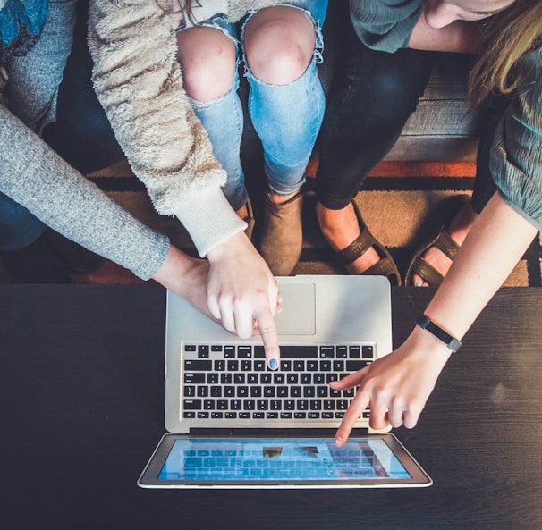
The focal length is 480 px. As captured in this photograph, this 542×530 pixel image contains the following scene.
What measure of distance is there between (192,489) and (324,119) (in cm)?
70

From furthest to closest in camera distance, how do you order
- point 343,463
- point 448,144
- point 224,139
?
point 448,144 > point 224,139 > point 343,463

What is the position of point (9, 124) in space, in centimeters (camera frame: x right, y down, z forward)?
(-36, -20, 67)

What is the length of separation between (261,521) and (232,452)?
102 mm

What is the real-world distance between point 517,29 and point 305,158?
0.41 metres

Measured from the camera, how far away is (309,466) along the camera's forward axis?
2.12ft

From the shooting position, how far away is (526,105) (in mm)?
686

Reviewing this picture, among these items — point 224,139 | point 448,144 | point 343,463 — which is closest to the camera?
point 343,463

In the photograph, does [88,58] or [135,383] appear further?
[88,58]

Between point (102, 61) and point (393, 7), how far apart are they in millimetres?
460

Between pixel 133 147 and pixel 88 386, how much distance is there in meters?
0.36

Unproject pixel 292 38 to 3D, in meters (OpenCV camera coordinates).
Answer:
(0.04, -0.36, 0.78)

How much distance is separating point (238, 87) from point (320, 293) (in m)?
0.41

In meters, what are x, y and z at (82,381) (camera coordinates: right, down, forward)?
(-0.28, 0.17, 0.73)

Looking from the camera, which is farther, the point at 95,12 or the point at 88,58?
the point at 88,58

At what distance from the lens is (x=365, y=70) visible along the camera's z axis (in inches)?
35.2

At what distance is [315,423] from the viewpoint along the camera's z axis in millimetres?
710

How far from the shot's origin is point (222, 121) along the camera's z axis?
838 millimetres

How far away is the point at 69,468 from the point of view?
0.70 meters

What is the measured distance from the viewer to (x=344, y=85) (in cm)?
93

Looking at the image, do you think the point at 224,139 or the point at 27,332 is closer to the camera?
the point at 27,332

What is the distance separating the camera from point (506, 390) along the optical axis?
0.72 metres

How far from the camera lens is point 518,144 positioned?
0.68 meters
